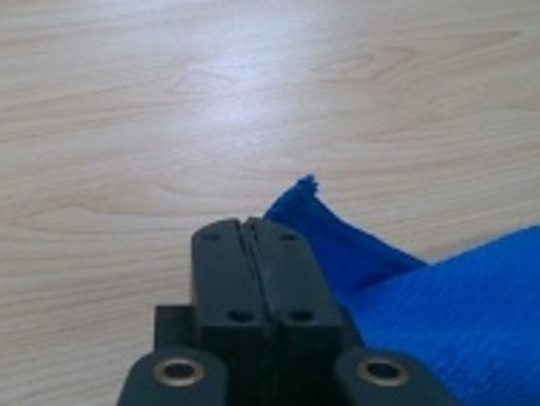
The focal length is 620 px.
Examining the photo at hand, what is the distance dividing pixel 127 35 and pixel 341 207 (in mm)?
126

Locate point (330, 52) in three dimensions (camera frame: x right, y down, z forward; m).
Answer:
(0.027, -0.070, 0.301)

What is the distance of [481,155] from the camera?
0.268 metres

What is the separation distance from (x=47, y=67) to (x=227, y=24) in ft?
0.303

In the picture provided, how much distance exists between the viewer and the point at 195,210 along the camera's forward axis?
21.0 cm

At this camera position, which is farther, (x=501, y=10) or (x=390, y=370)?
(x=501, y=10)

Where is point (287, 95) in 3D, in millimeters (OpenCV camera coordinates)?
(6, -45, 269)

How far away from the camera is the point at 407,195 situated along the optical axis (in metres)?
0.240

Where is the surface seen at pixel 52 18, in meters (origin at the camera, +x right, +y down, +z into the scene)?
(-0.098, -0.083, 0.273)

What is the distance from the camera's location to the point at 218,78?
0.878 feet

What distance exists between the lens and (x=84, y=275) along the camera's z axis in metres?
0.181

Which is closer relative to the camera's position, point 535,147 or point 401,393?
point 401,393

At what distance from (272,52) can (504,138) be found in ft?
0.348

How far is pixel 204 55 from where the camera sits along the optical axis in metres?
0.277

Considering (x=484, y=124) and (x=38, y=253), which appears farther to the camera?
(x=484, y=124)

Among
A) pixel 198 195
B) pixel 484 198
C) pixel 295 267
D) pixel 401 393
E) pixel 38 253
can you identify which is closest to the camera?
pixel 401 393

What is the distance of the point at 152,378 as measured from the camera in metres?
0.069

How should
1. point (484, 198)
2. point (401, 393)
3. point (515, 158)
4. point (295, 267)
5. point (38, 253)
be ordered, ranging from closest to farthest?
point (401, 393)
point (295, 267)
point (38, 253)
point (484, 198)
point (515, 158)

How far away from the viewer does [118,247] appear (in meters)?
0.191

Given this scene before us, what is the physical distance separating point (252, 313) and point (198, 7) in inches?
9.88

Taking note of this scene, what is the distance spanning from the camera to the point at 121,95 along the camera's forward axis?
0.805ft

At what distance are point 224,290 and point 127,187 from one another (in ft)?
0.428

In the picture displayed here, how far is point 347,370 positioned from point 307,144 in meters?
0.179
